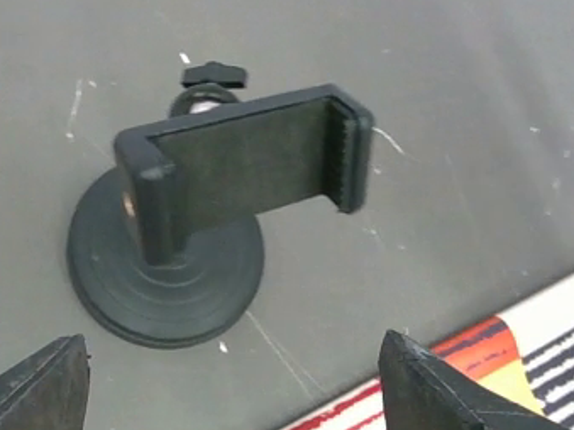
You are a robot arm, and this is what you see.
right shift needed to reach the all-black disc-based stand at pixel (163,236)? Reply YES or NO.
NO

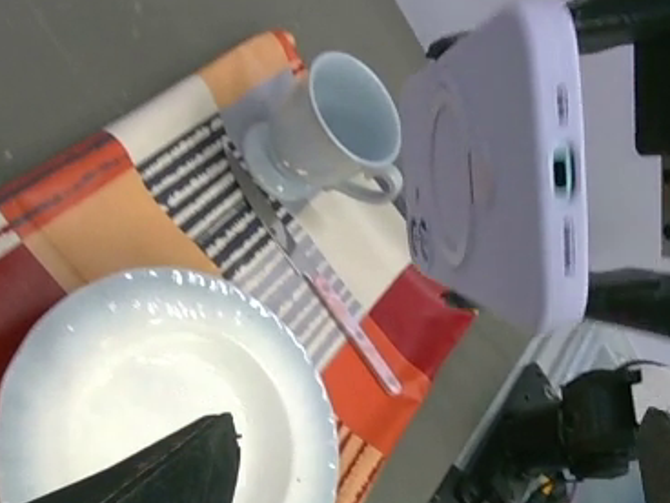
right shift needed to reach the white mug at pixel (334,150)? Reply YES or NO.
NO

